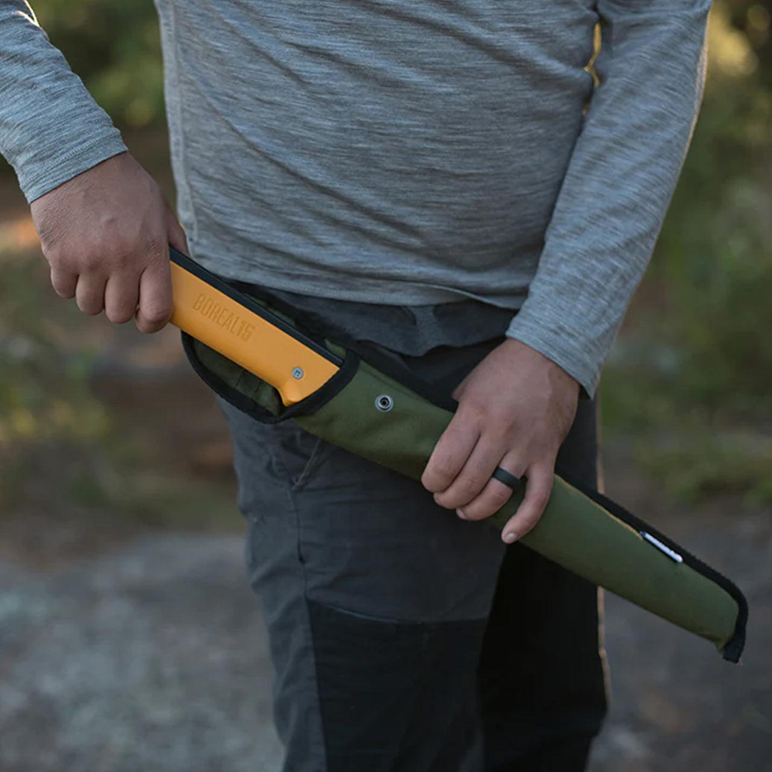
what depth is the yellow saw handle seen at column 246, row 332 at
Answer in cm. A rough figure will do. Approx. 109 cm
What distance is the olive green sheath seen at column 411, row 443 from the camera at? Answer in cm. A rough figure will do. Approx. 110 cm
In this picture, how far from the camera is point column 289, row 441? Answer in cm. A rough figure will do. Approx. 114 cm
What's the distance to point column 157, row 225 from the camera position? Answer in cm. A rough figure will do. Approx. 104 cm
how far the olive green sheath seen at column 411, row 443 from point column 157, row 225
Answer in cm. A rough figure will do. Approx. 25 cm
